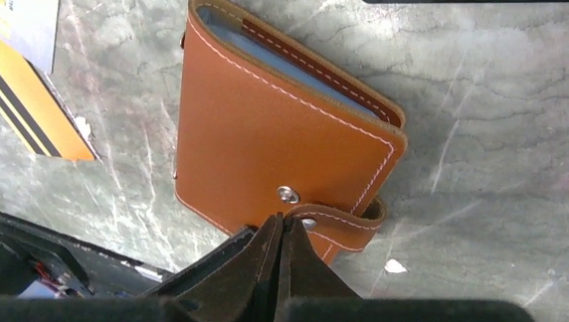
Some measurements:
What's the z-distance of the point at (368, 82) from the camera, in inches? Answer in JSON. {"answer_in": 5.1}
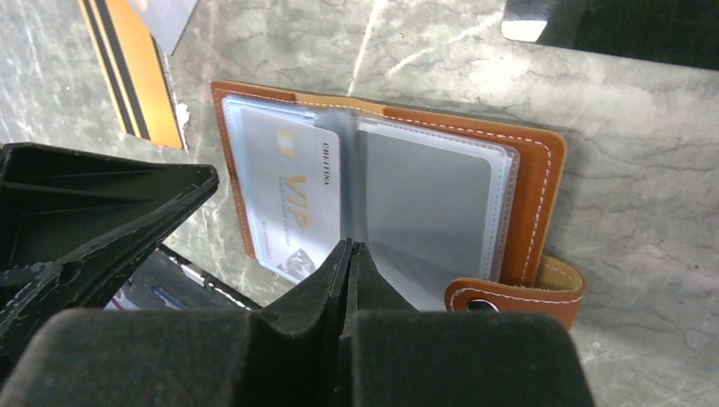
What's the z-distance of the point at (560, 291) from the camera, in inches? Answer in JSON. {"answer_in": 4.3}
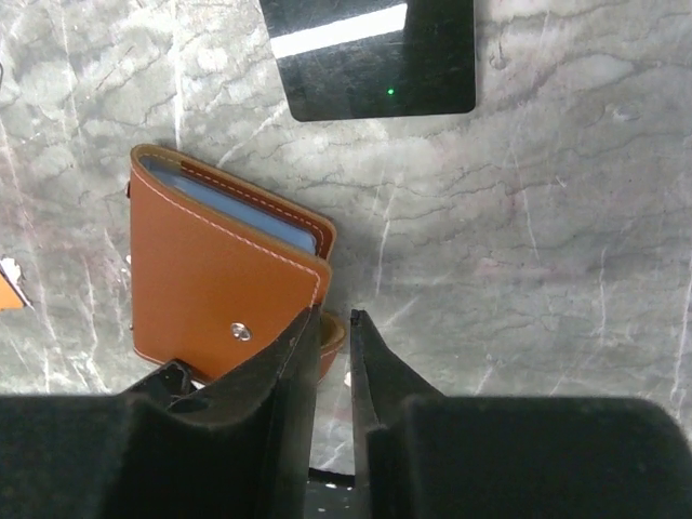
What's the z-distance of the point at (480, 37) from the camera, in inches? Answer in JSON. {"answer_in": 4.5}
